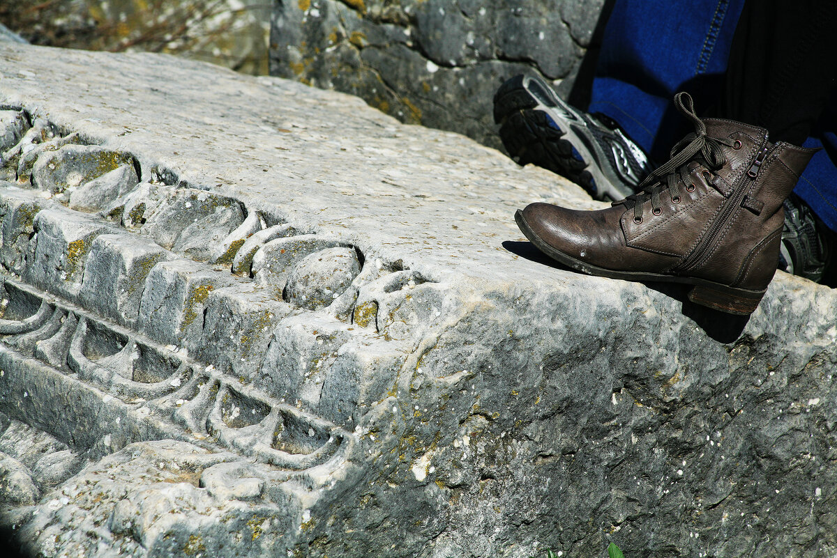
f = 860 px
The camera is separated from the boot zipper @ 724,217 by 817 millimeters.
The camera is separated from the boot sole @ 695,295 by 842 millimeters.
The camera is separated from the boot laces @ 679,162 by 827 millimeters.
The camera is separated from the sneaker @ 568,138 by 1126 millimeters.
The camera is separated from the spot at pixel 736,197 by 816 millimeters.
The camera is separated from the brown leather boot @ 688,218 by 815 millimeters.
